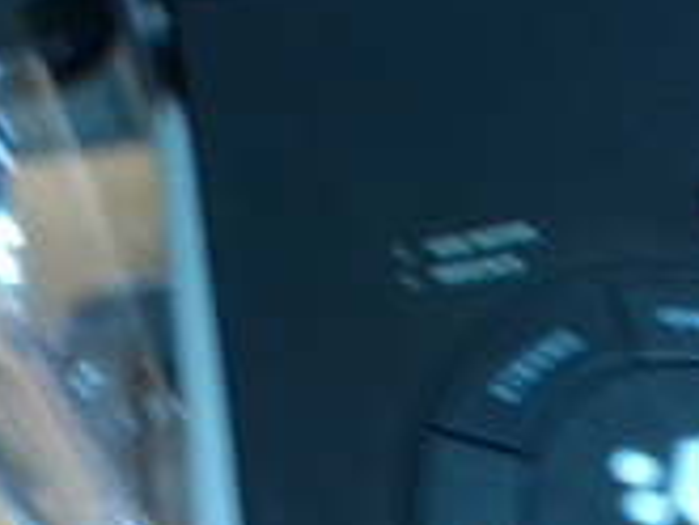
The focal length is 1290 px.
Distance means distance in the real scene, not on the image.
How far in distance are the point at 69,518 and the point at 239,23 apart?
0.464 feet

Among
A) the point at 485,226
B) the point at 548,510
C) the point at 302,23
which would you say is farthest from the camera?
the point at 302,23

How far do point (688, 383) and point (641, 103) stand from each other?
0.049m

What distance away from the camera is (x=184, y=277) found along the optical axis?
0.607 ft

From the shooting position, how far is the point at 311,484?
6.53 inches

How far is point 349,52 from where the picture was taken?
8.14 inches

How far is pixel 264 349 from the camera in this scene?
0.177 m

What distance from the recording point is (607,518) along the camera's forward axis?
160 mm

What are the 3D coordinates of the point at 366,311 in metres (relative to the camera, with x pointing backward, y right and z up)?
(-0.180, 0.002, -0.007)

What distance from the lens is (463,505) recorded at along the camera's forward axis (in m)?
0.162

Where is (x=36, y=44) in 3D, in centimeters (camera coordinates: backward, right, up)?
(-23.1, -5.6, 3.9)

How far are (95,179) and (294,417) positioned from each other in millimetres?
116

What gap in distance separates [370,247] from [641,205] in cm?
4.0

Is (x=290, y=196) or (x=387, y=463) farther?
(x=290, y=196)

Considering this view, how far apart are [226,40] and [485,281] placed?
62mm

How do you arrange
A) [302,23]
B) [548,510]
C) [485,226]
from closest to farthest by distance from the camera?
[548,510]
[485,226]
[302,23]

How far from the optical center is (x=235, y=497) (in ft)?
0.544

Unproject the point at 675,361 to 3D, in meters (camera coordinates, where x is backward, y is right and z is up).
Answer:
(-0.171, 0.043, -0.013)

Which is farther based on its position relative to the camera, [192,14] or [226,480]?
[192,14]

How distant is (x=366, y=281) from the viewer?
182mm

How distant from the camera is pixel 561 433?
166 mm

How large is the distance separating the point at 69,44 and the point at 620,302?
115 millimetres

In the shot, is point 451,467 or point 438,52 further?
point 438,52
